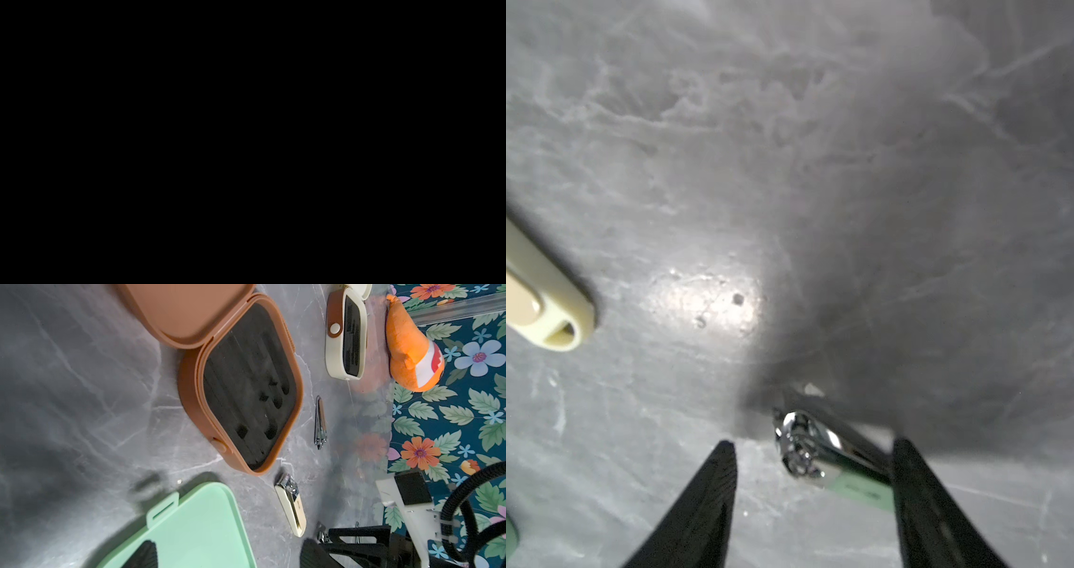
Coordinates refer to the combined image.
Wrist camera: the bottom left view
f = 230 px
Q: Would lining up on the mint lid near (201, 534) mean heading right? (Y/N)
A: N
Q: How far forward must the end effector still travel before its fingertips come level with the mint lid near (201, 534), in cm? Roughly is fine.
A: Still 5cm.
